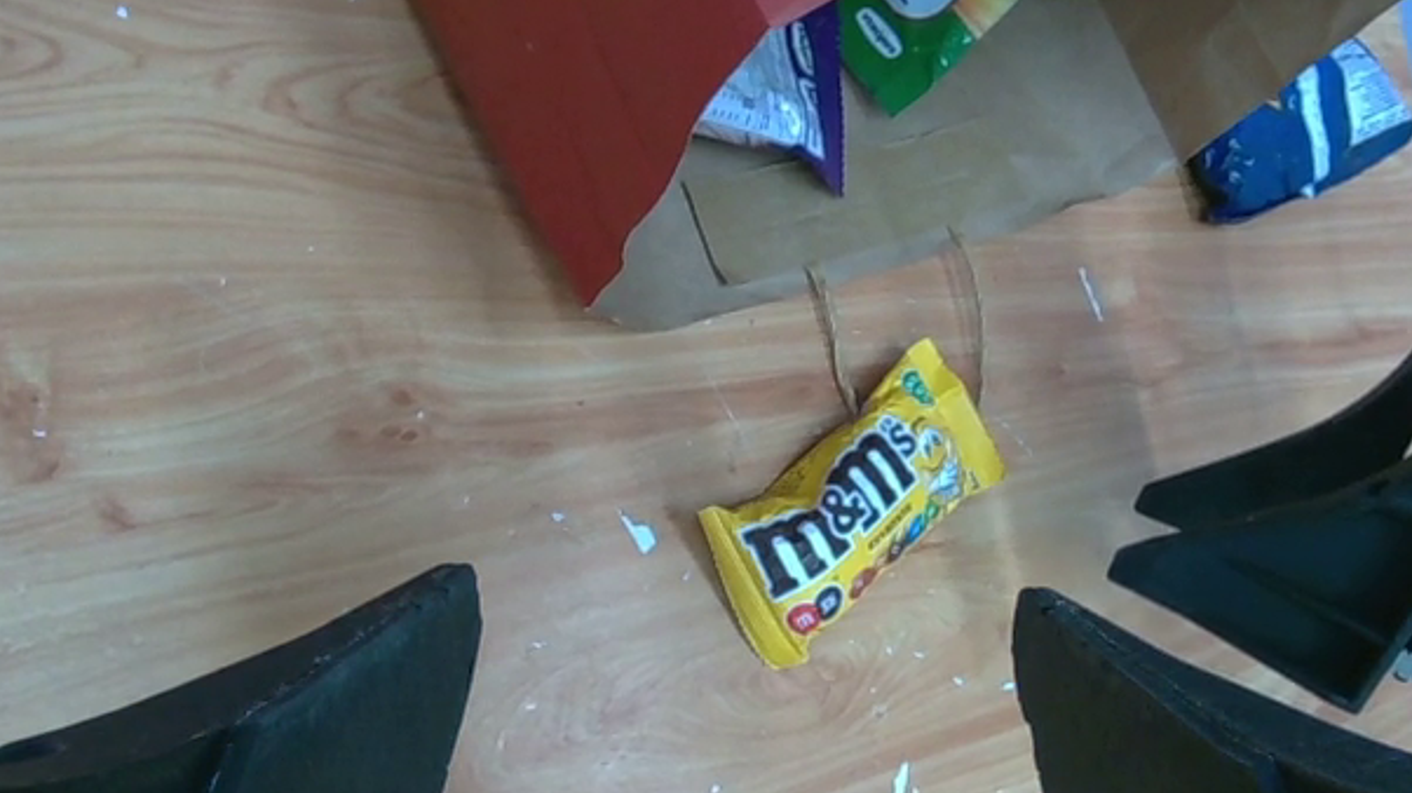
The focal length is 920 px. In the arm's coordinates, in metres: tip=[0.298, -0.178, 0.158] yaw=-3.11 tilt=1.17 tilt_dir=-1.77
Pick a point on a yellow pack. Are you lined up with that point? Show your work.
Yellow pack: pixel (854, 529)
Where the gripper would land, going straight down: (517, 642)
Error right in the image ≈ 0.102 m
Error up in the image ≈ 0.041 m
Image right, in the arm's axes = (cos(yaw), sin(yaw)) = (cos(-3.11), sin(-3.11)) = (-1.000, -0.032)
Image up, in the arm's axes = (-sin(yaw), cos(yaw)) = (0.032, -1.000)
Move = error right × image right + error up × image up = 0.102 × (-1.000, -0.032) + 0.041 × (0.032, -1.000) = (-0.101, -0.044) m
New position = tip + move = (0.298, -0.178) + (-0.101, -0.044) = (0.197, -0.222) m
Length of the move = √((-0.101)² + (-0.044)²) = 0.110 m
Lined up (within 0.02 m)? 0.110 ≥ 0.02, so no
